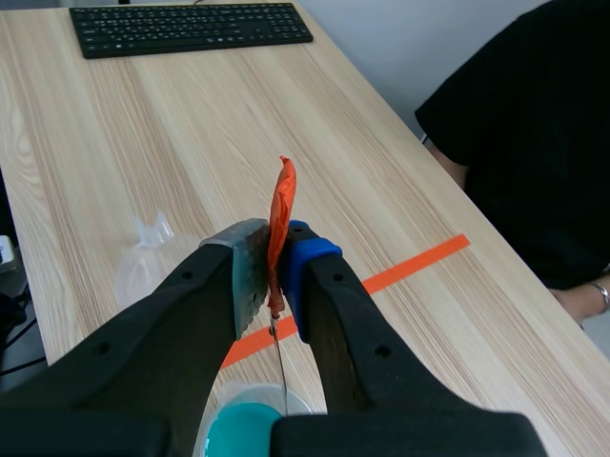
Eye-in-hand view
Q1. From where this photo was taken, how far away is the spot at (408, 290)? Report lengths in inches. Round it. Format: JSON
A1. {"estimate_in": 19}

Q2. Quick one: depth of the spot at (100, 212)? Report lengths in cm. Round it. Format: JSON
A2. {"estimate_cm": 44}

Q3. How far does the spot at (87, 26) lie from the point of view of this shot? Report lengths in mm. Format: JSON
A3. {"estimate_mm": 593}

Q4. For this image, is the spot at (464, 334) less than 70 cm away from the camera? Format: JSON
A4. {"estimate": true}

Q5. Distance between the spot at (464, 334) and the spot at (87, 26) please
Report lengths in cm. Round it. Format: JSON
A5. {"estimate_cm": 73}

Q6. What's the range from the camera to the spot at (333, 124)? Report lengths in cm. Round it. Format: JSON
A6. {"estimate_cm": 62}

